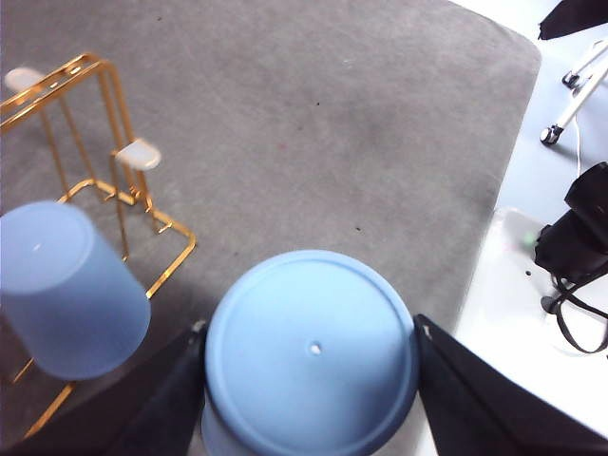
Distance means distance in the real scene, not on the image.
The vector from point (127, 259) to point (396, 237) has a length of 268 mm.
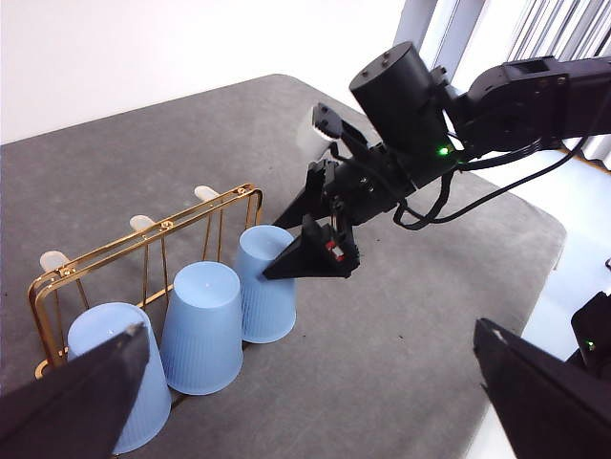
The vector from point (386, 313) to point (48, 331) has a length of 406 mm.
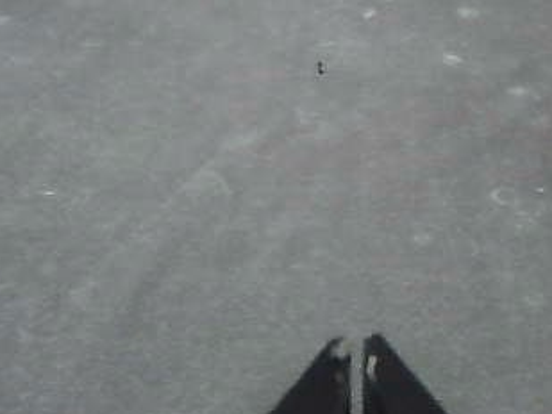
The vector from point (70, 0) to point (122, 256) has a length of 294 mm.
